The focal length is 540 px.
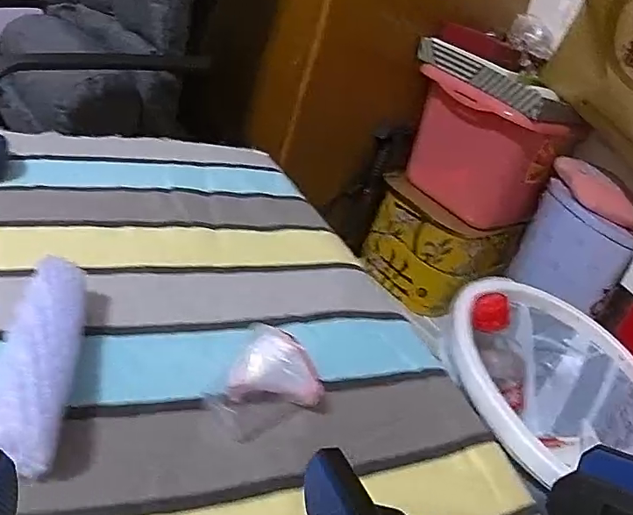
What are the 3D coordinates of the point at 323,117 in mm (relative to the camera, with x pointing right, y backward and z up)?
(17, -772, 203)

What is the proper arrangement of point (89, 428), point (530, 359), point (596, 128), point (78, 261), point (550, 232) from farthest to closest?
point (550, 232)
point (596, 128)
point (530, 359)
point (78, 261)
point (89, 428)

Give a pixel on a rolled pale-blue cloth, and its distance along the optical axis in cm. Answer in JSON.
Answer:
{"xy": [32, 368], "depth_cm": 18.3}

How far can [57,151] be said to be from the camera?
397 millimetres

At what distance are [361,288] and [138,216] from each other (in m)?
0.160

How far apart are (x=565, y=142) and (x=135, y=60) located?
70.9 cm

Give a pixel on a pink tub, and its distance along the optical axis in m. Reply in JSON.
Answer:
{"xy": [479, 148], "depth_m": 0.799}

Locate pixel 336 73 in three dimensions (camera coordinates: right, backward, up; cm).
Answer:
(3.8, -73.6, 25.8)

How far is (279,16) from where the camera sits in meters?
0.696

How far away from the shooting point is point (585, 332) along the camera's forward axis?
47.0 centimetres

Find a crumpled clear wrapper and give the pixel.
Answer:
(264,373)

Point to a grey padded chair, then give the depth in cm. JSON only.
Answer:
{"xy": [110, 8], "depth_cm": 59.8}

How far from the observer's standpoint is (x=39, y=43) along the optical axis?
0.608 metres

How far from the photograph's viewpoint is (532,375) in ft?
1.625

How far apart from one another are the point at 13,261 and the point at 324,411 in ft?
0.628

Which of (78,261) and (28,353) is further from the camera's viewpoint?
(78,261)

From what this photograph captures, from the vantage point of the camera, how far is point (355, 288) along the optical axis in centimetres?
36.7

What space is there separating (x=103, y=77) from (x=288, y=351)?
437mm

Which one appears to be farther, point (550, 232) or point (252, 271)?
point (550, 232)

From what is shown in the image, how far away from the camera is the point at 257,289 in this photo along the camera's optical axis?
32.7 cm

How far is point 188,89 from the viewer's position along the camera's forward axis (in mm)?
637
